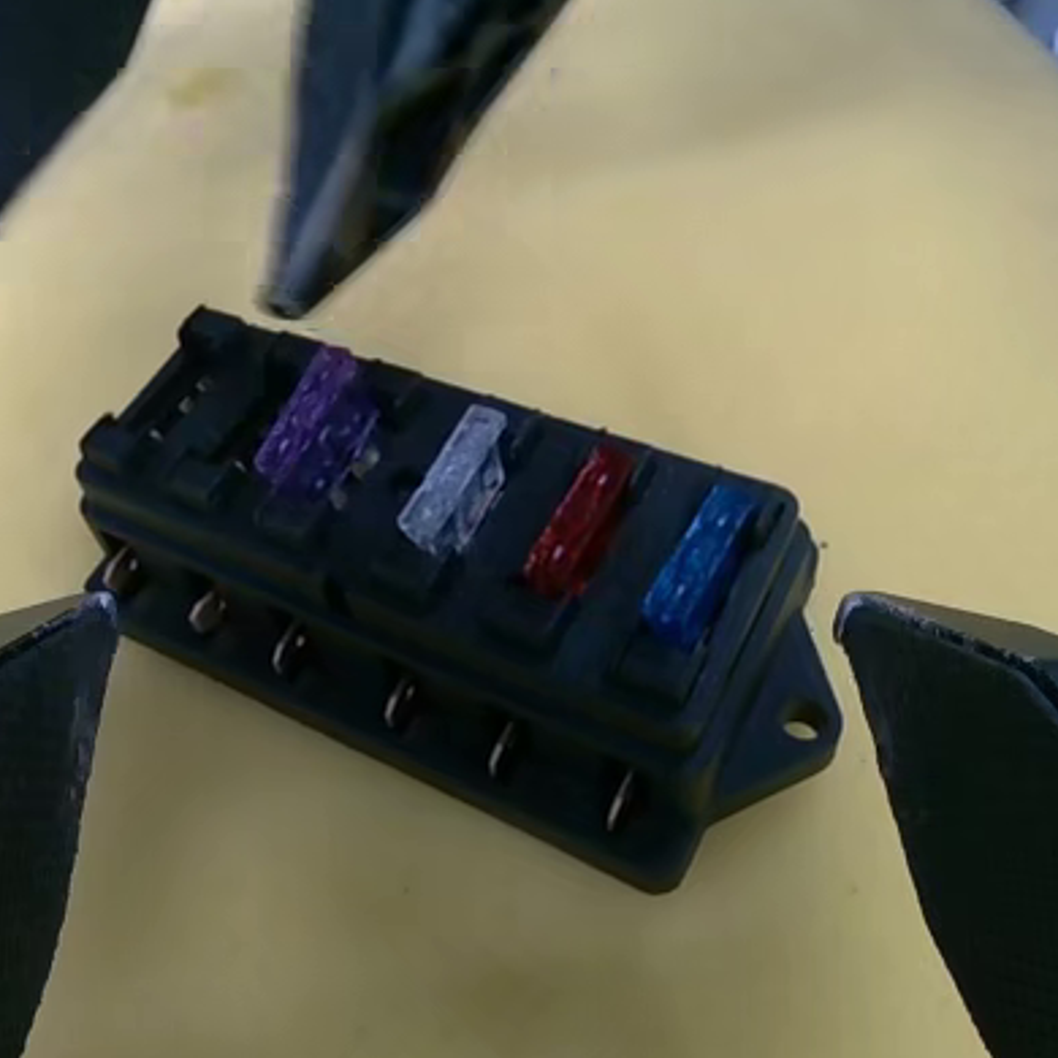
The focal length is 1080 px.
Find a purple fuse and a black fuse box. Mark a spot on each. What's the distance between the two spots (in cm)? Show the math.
Purple fuse: pixel (318, 435), depth ≈ 14.2 cm
Black fuse box: pixel (554, 714), depth ≈ 12.5 cm
Gap in the image plane ≈ 4.4 cm
Depth gap = 14.2 - 12.5 = 1.7 cm
Total distance = sqrt(gap in the image plane^2 + depth gap^2) = sqrt(4.4^2 + 1.7^2) = 4.7 cm
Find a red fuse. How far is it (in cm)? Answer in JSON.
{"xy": [568, 552], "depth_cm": 12.7}
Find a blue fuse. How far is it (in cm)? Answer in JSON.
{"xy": [687, 592], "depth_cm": 12.1}
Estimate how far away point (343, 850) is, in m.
0.14
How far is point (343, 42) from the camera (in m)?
0.09
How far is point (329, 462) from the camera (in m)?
0.14
